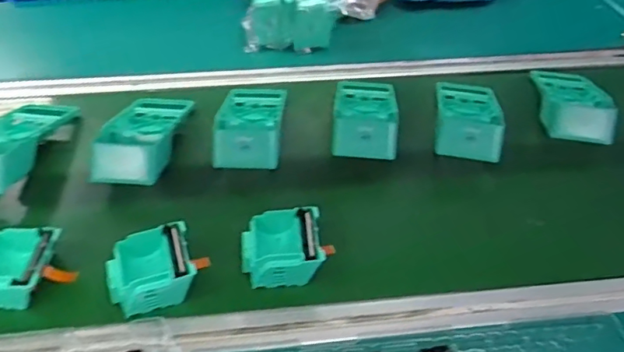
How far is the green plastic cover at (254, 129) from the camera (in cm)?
71.2
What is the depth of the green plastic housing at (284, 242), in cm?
54.1
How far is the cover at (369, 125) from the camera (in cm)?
72.8
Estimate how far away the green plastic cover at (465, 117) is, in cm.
72.2
